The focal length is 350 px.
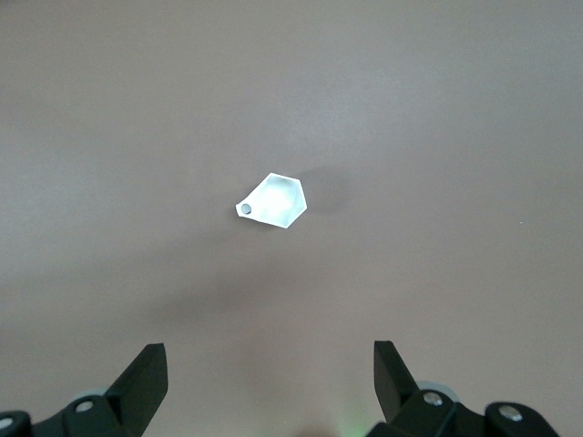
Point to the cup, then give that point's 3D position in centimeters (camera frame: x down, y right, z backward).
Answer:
(274, 203), at (-2.7, -3.2, -58.2)

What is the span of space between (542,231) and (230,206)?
1.882ft

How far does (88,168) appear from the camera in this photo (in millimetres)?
630

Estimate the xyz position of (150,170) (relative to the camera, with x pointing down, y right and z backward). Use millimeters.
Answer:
(-88, -257, -631)

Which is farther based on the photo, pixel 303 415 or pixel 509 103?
pixel 303 415

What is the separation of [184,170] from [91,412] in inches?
22.12

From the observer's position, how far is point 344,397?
0.70 metres

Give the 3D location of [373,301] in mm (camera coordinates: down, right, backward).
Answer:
(156, 150, -669)

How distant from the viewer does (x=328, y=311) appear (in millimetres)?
673

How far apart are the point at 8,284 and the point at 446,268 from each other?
83.3cm

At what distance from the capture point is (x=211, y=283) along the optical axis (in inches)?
26.20

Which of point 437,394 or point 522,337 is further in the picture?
point 522,337

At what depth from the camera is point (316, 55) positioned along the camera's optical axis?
23.43 inches

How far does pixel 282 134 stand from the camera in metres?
0.62

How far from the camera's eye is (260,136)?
0.62 meters

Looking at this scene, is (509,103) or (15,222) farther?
(15,222)

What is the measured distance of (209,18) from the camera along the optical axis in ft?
1.92

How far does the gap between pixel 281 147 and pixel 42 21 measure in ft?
1.49
